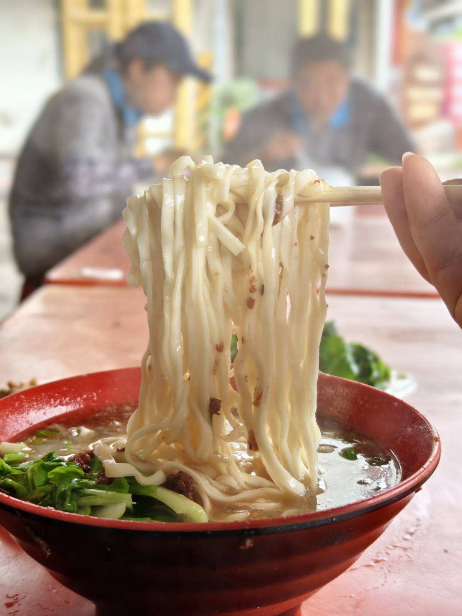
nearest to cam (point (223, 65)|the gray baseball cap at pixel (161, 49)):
the gray baseball cap at pixel (161, 49)
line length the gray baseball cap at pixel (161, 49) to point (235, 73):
0.49m
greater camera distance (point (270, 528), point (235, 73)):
point (235, 73)
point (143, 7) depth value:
2.82m
